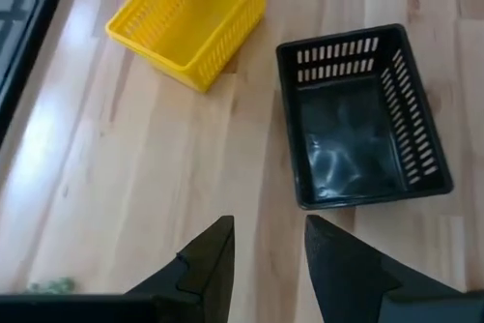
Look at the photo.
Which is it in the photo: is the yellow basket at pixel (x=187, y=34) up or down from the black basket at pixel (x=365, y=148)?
Up
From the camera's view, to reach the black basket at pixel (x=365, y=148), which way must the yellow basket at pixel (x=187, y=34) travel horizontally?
Right
